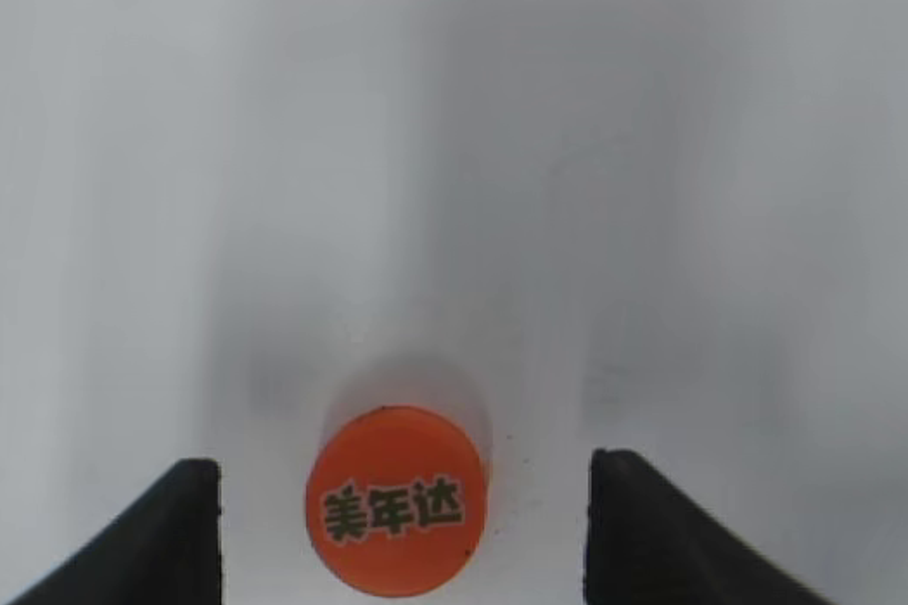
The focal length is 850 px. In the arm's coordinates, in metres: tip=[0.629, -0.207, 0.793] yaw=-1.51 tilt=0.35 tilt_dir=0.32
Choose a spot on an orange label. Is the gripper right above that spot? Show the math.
Orange label: pixel (396, 491)
Where the gripper would land: (414, 489)
Offset right in the image ≈ -0.003 m
Offset up in the image ≈ 0.000 m
Image right, in the arm's axes = (cos(yaw), sin(yaw)) = (cos(-1.51), sin(-1.51)) = (0.061, -0.998)
Image up, in the arm's axes = (-sin(yaw), cos(yaw)) = (0.998, 0.061)
Move = offset right × image right + offset up × image up = -0.003 × (0.061, -0.998) + 0.000 × (0.998, 0.061) = (0.000, 0.003) m
Goal = tip + move = (0.629, -0.207) + (0.000, 0.003) = (0.629, -0.204) m
Distance to move = √(0.000² + 0.003²) = 0.003 m
Lined up (within 0.02 m)? 0.003 < 0.02, so yes
